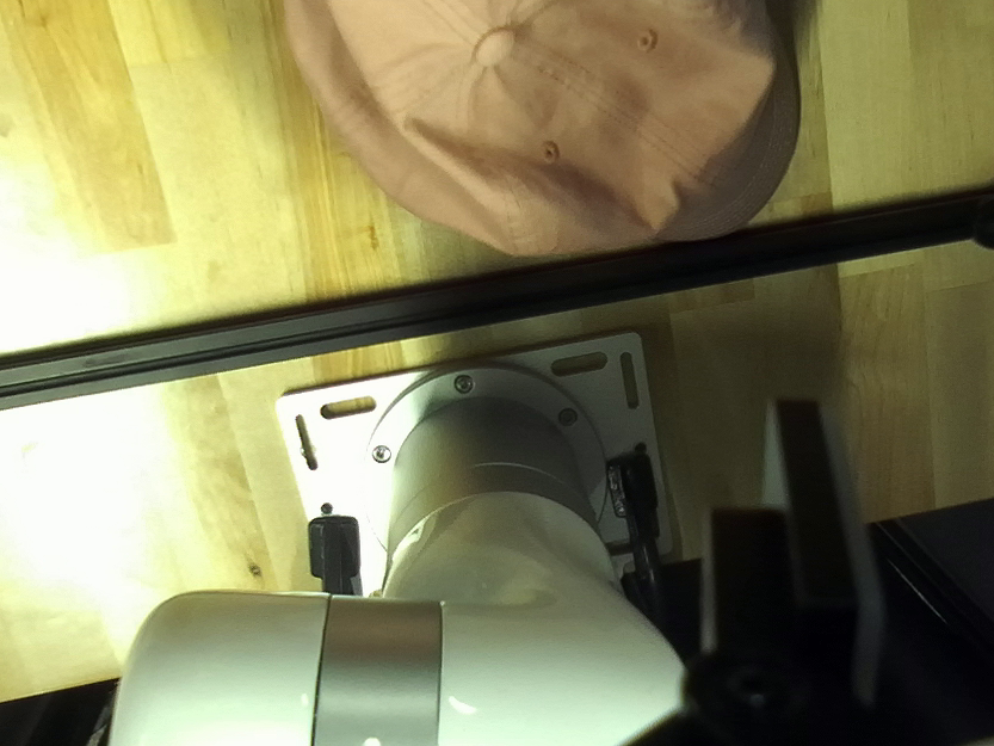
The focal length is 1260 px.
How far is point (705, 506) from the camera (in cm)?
69.9
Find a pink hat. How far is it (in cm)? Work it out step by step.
Location: (539, 49)
Edge pixels: (292, 52), (786, 52)
Apparent size = 786 - 292 = 494 px
True size ≈ 19.2 cm
Depth = focal length × true size / apparent size = 1260 × 19.2 / 494 = 49.0 cm
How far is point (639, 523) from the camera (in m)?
0.687
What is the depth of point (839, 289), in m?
0.666
